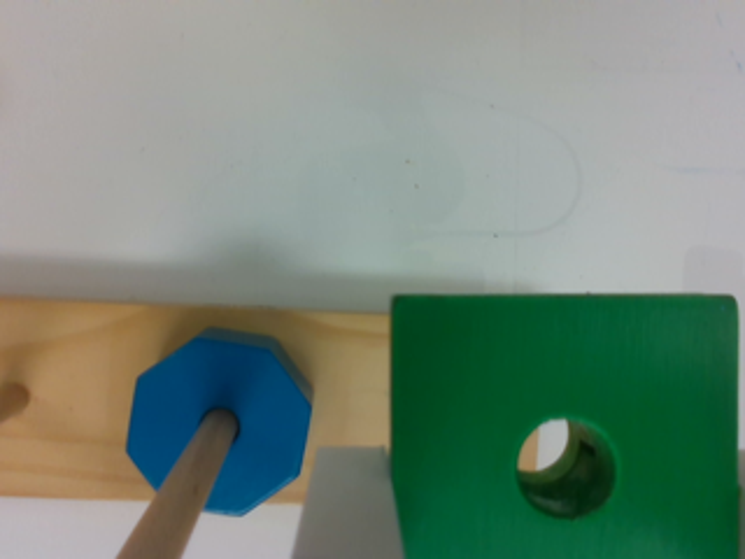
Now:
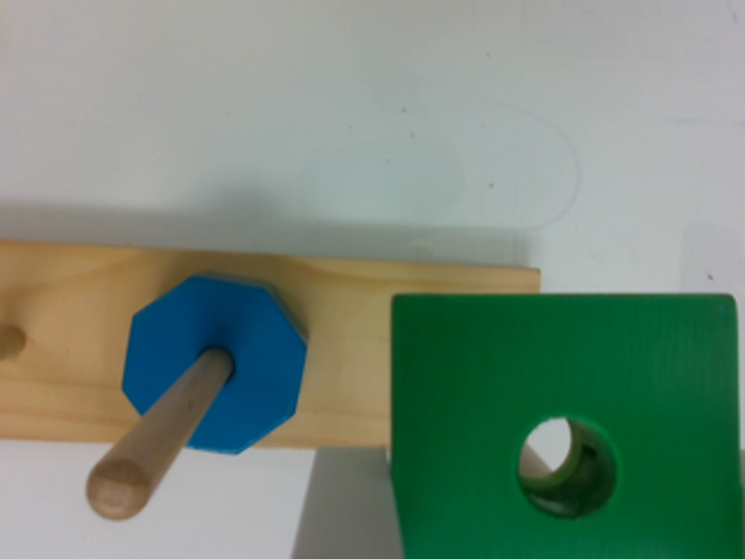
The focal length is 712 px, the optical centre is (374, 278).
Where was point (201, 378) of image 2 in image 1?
[207, 449]
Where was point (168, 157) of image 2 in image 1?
[171, 211]
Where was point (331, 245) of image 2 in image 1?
[335, 297]
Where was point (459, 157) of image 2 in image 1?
[462, 208]
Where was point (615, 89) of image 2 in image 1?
[617, 140]
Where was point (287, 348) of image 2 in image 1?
[292, 408]
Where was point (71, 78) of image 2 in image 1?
[73, 133]
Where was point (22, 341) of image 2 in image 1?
[25, 398]
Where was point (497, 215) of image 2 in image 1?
[500, 265]
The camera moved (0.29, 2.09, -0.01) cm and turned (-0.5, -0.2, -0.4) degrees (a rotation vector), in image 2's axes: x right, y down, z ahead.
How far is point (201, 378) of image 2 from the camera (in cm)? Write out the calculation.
Match in image 1: (207, 449)
Lens distortion: small
With the camera's turn undone = (207, 449) rotated by (0.5, 0.2, 0.4) degrees = (209, 441)
Parallax in y = 441 - 378 = 63 px
Pixels from centre = 441 - 278 = 163 px
Depth = (focal length * move down - pixels from centre * move ahead) / parallax = (712 * 2.09 - 163 * (-0.01)) / 63 = (1488.08 - (-1.63)) / 63 = 1489.71 / 63 = 23.6 cm
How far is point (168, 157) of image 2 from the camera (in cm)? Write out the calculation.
Match in image 1: (171, 211)
Lens distortion: small
With the camera's turn undone = (171, 211) rotated by (0.5, 0.2, 0.4) degrees = (174, 203)
Parallax in y = 203 - 157 = 46 px
Pixels from centre = 203 - 278 = -75 px
Depth = (focal length * move down - pixels from centre * move ahead) / parallax = (712 * 2.09 - (-75) * (-0.01)) / 46 = (1488.08 - 0.75) / 46 = 1487.33 / 46 = 32.3 cm
